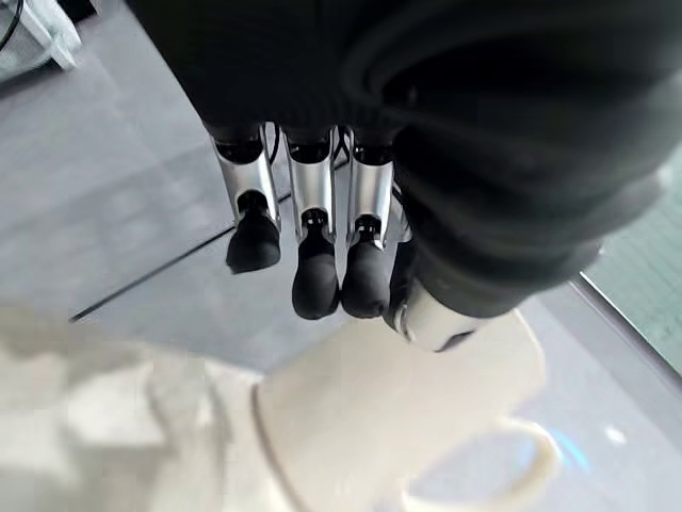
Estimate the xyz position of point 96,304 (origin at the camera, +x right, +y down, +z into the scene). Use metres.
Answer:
(-0.288, 0.033, 0.383)

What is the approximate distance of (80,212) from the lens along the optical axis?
0.434 m

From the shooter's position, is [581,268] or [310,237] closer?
[581,268]

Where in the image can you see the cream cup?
(404, 415)

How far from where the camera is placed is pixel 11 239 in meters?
0.424

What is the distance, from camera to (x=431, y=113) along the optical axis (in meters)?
0.056

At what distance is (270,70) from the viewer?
65 mm

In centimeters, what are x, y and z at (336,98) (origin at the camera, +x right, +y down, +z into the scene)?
(-0.2, -3.5, 6.7)

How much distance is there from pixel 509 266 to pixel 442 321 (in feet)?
0.107

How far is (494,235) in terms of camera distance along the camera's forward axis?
65 mm

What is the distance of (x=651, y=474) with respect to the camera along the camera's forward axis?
0.942 ft

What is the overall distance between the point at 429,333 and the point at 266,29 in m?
0.090

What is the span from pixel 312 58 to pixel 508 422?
1.117 feet

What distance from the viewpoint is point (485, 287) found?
0.076 m

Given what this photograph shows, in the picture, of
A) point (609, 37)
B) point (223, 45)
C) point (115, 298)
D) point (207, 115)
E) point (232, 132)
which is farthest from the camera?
point (115, 298)

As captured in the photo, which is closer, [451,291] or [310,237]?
[451,291]

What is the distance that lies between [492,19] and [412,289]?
0.073 m

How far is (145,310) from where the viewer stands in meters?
0.375
